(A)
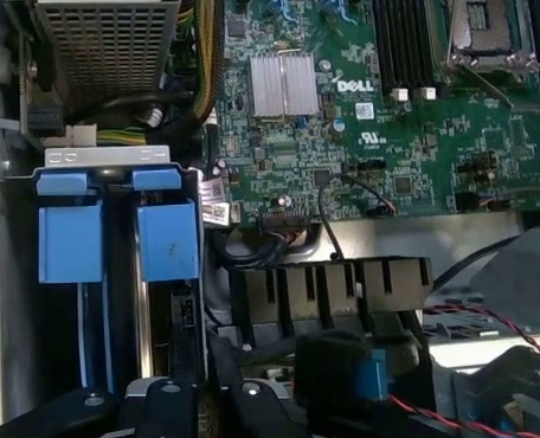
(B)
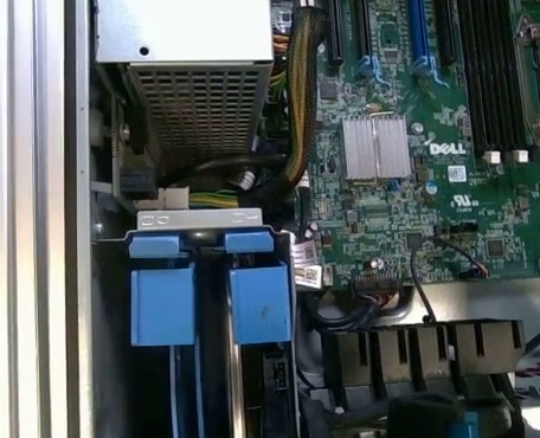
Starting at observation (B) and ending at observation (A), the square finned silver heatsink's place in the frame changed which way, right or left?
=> left
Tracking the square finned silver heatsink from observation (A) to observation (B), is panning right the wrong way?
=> no
